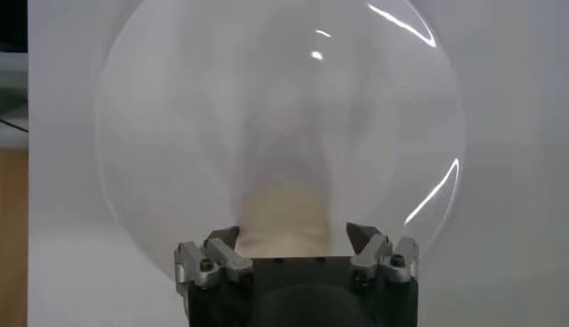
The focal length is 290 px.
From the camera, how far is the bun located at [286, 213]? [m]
0.263 metres
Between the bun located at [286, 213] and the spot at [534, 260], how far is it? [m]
0.256 metres
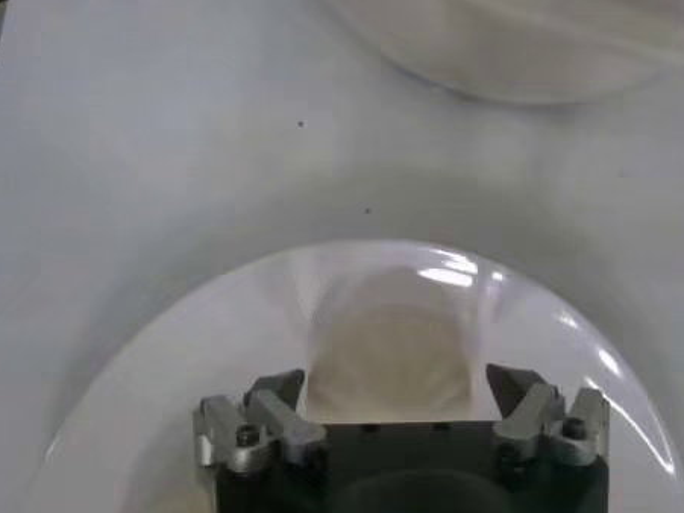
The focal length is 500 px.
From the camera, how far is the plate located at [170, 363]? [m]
0.233 metres
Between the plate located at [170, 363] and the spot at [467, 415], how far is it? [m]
0.149 metres
